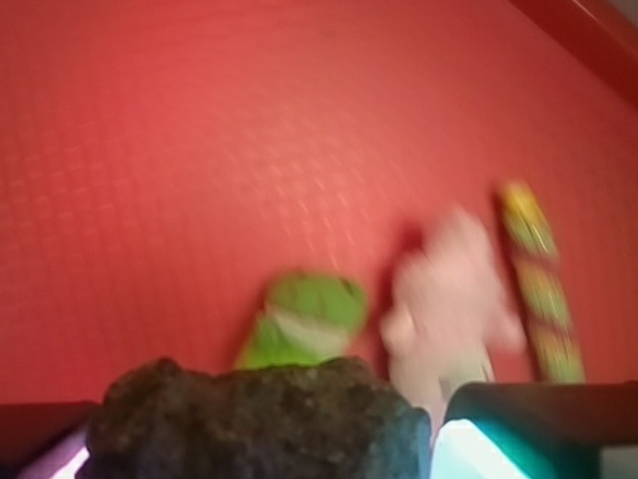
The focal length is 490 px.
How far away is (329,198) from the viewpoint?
20.6cm

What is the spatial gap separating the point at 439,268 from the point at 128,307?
0.124 m

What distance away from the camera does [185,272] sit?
197mm

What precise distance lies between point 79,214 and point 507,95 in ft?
0.612

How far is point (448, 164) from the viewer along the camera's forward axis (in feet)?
0.705

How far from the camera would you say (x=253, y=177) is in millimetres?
200

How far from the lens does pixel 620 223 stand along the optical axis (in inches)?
9.12

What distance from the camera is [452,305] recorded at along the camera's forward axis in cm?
19.1

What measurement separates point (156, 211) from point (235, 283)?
0.142ft

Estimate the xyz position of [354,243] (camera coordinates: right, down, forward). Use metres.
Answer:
(0.015, 0.002, 0.209)

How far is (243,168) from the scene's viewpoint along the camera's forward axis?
0.199 metres

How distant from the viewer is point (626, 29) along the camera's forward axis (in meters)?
0.221

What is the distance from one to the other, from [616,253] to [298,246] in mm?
148

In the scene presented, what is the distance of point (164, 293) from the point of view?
196 millimetres

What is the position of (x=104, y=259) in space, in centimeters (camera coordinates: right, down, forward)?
(-8.6, 0.8, 19.0)

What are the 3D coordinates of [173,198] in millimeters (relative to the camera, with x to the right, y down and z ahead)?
(-58, -17, 194)

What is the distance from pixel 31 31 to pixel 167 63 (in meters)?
0.055

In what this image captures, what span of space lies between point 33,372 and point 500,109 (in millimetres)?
226
